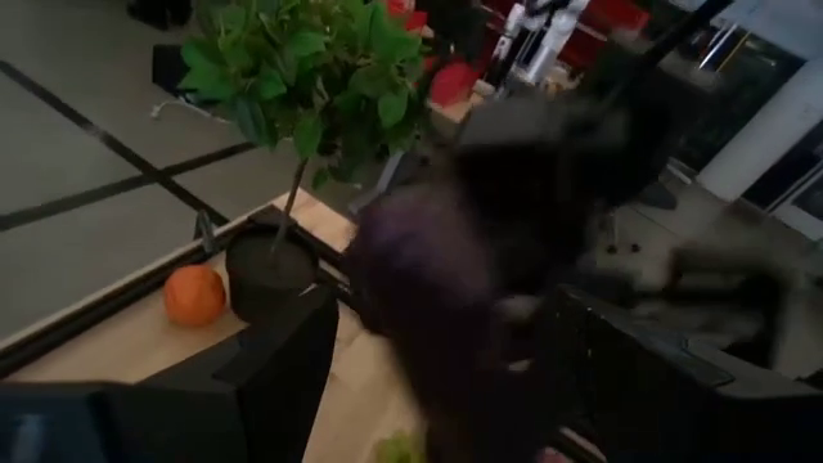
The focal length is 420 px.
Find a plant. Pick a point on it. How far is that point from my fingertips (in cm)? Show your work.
Where the fingertips would meet: pixel (452, 308), depth ≈ 11.0 cm
Plant: pixel (306, 64), depth ≈ 34.1 cm
Ahead = object depth − fingertip depth = 34.1 − 11.0 = 23.1 cm
Right of the fingertips ≈ -9.8 cm
Down from the fingertips ≈ -15.9 cm
Total distance = √(ahead² + right² + down²) = √(23.1² + (-9.8)² + (-15.9)²) = 29.7 cm
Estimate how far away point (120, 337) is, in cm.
48.4
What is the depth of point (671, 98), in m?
0.20
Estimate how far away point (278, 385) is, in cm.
7.0
